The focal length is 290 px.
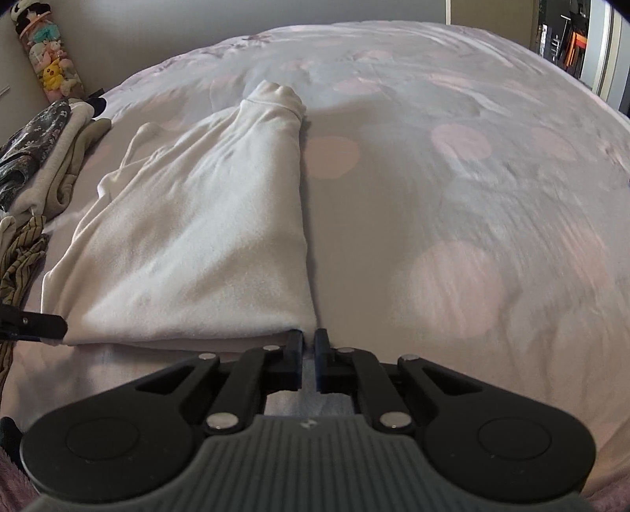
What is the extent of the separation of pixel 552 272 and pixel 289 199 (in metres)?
0.21

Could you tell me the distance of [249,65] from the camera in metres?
0.52

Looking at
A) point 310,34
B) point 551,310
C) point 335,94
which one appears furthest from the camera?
point 310,34

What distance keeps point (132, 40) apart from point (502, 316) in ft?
7.11

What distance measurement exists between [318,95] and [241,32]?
1524 millimetres

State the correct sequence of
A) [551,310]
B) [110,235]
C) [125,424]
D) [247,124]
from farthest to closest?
[247,124] > [110,235] > [551,310] > [125,424]

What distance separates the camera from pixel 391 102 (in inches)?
12.98

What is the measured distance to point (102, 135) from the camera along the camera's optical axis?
1.456ft

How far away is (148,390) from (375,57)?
1.974 feet

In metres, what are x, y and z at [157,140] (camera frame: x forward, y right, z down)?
(0.300, -0.184, -0.151)

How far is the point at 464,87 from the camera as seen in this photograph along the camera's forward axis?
1.140 ft

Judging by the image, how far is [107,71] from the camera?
1.31 meters

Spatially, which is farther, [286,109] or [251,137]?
[286,109]

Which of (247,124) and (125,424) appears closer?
(125,424)

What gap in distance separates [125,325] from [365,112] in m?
0.33

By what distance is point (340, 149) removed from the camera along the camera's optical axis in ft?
0.92

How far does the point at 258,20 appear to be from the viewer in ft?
4.11

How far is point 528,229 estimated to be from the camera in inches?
7.74

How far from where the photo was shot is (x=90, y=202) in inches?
12.52

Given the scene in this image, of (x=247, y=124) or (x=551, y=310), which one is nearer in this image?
(x=551, y=310)

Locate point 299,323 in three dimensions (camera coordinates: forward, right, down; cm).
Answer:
(14.3, -0.5, 2.9)

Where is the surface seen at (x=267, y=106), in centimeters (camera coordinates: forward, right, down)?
(28.1, -4.6, -17.0)

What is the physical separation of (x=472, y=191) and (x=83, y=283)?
1.070ft
